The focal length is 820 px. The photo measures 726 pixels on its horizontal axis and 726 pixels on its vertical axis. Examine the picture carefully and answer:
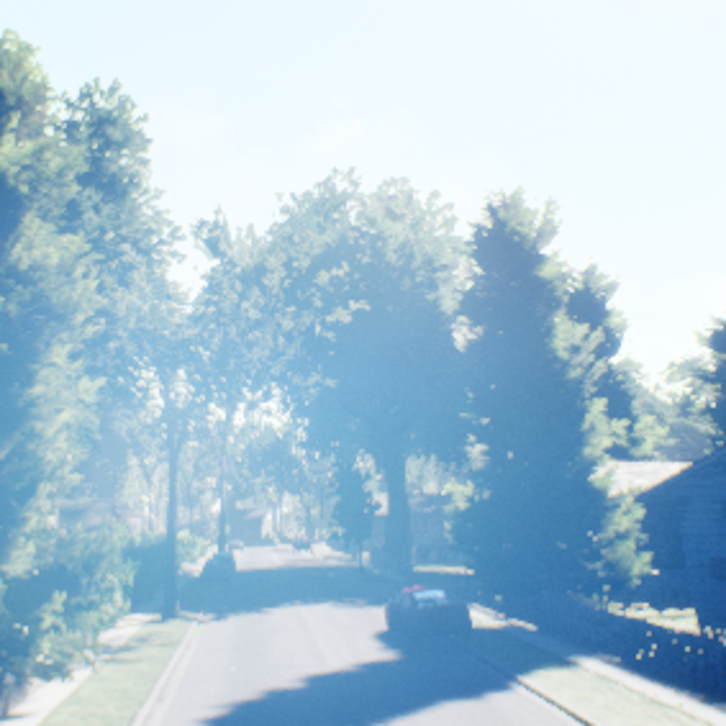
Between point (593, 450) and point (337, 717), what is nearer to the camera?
point (337, 717)

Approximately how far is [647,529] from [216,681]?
30438 mm

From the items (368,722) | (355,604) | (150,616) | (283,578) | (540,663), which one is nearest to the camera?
(368,722)

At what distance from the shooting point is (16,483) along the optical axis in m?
16.8

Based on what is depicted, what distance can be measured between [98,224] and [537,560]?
25.0 meters

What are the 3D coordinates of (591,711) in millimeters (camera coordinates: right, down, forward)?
(4497, 6933, 17716)

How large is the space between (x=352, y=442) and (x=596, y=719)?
6231cm

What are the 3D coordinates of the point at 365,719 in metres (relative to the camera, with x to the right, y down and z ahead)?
(-0.05, 7.19, 17.53)

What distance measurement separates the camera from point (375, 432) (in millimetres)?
69389

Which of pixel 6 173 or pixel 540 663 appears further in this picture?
pixel 540 663

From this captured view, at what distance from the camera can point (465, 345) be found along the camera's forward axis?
32.2 meters

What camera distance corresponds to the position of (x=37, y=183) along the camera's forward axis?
18995 millimetres

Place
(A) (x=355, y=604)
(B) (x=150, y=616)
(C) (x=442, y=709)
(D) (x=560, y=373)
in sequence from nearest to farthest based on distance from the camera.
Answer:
(C) (x=442, y=709), (D) (x=560, y=373), (B) (x=150, y=616), (A) (x=355, y=604)

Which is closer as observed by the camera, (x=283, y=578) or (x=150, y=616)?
(x=150, y=616)

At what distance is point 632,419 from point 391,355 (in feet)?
54.1

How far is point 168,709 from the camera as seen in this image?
1856 cm

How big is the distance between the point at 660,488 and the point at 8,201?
20.9 metres

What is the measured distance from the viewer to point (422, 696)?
19.7m

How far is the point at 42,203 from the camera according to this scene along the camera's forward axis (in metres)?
20.3

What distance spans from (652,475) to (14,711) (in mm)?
37876

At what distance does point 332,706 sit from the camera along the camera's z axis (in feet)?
61.4

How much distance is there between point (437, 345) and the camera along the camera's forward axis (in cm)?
6393

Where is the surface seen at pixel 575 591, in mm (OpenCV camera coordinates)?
(7115, 7644, 29635)
